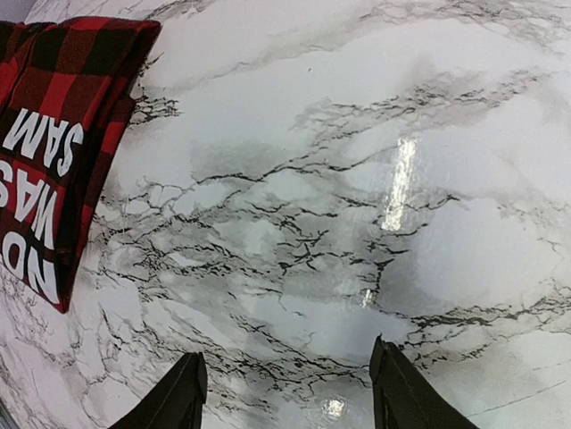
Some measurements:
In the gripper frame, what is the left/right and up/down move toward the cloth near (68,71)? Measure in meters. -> You'd move 0.154 m to the left and 0.104 m up.
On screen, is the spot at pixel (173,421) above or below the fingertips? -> The spot at pixel (173,421) appears below the fingertips in the 2D image.
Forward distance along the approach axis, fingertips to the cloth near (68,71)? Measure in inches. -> Approximately 5.5 in.
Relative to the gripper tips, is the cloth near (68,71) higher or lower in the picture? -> The cloth near (68,71) is higher in the picture.
